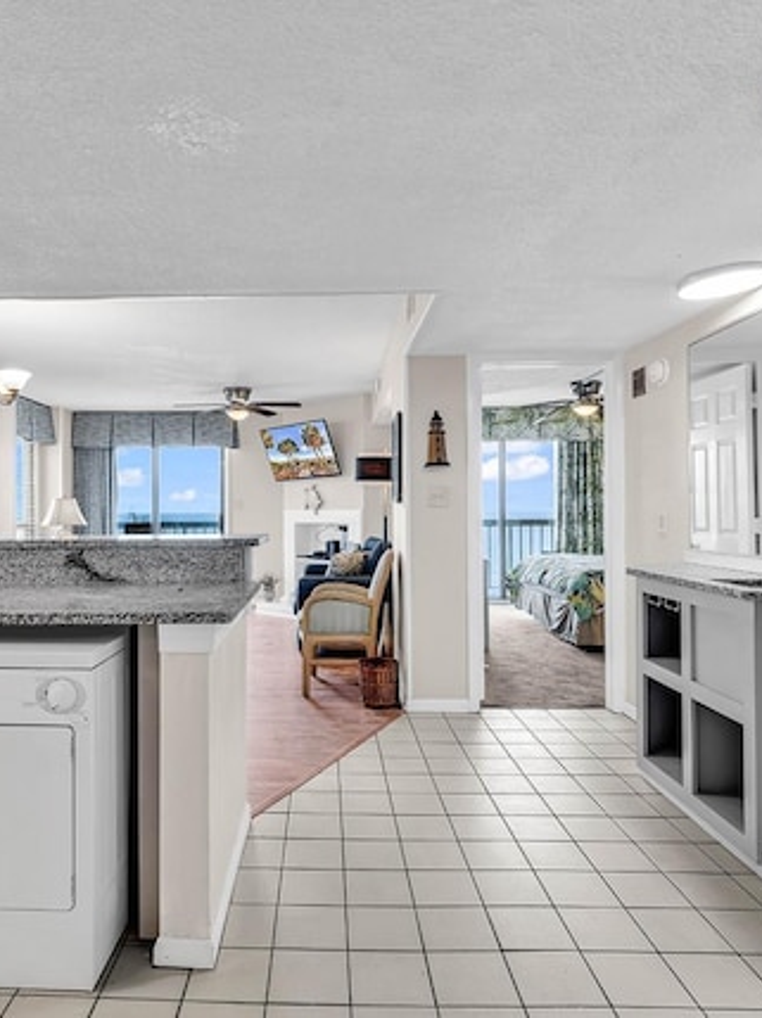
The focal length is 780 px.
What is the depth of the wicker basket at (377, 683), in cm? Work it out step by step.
Endpoints: (379, 656), (379, 709)
Actual span ≈ 31.5 cm
Span in the image = 709 − 656 = 53 px
Depth = focal length × actual span / span in the image = 780 × 31.5 / 53 = 463.6 cm
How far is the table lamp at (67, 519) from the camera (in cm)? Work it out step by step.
Endpoints: (40, 522), (87, 522)
Actual span ≈ 30.6 cm
Span in the image = 87 − 40 = 47 px
Depth = focal length × actual span / span in the image = 780 × 30.6 / 47 = 507.8 cm
